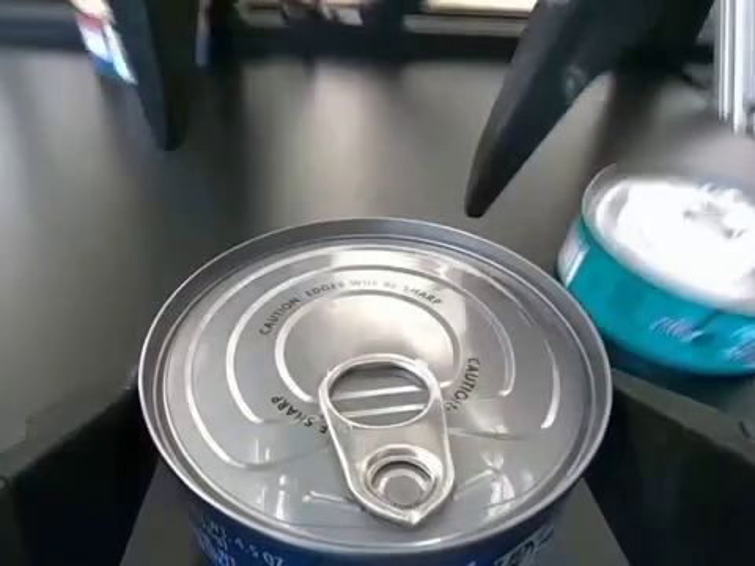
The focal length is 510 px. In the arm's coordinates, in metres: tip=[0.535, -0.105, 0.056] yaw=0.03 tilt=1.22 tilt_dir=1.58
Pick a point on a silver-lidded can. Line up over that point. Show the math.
Silver-lidded can: pixel (375, 378)
Going straight down, the gripper lands at: (366, 376)
Offset right in the picture ≈ -0.001 m
Offset up in the picture ≈ -0.015 m
Picture right, in the arm's axes = (cos(yaw), sin(yaw)) = (cos(0.03), sin(0.03)) = (1.000, 0.030)
Picture up, in the arm's axes = (-sin(yaw), cos(yaw)) = (-0.030, 1.000)
Move = offset right × picture right + offset up × picture up = -0.001 × (1.000, 0.030) + (-0.015) × (-0.030, 1.000) = (-0.001, -0.015) m
Goal = tip + move = (0.535, -0.105) + (-0.001, -0.015) = (0.534, -0.120) m
Distance to move = √((-0.001)² + (-0.015)²) = 0.015 m
Lined up already (within 0.02 m)? 0.015 < 0.02, so yes
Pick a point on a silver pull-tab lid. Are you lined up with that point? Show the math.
Silver pull-tab lid: pixel (397, 463)
Going straight down, the gripper lands at: (366, 376)
Offset right in the picture ≈ 0.001 m
Offset up in the picture ≈ -0.031 m
Picture right, in the arm's axes = (cos(yaw), sin(yaw)) = (cos(0.03), sin(0.03)) = (1.000, 0.030)
Picture up, in the arm's axes = (-sin(yaw), cos(yaw)) = (-0.030, 1.000)
Move = offset right × picture right + offset up × picture up = 0.001 × (1.000, 0.030) + (-0.031) × (-0.030, 1.000) = (0.002, -0.031) m
Goal = tip + move = (0.535, -0.105) + (0.002, -0.031) = (0.537, -0.136) m
Distance to move = √(0.002² + (-0.031)²) = 0.031 m
Lined up (within 0.02 m)? 0.031 ≥ 0.02, so no
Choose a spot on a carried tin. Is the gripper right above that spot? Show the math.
Carried tin: pixel (689, 266)
Going straight down, the gripper lands at: (366, 376)
Offset right in the picture ≈ 0.105 m
Offset up in the picture ≈ 0.051 m
Picture right, in the arm's axes = (cos(yaw), sin(yaw)) = (cos(0.03), sin(0.03)) = (1.000, 0.030)
Picture up, in the arm's axes = (-sin(yaw), cos(yaw)) = (-0.030, 1.000)
Move = offset right × picture right + offset up × picture up = 0.105 × (1.000, 0.030) + 0.051 × (-0.030, 1.000) = (0.103, 0.054) m
Goal = tip + move = (0.535, -0.105) + (0.103, 0.054) = (0.638, -0.051) m
Distance to move = √(0.103² + 0.054²) = 0.116 m
Lined up (within 0.02 m)? 0.116 ≥ 0.02, so no
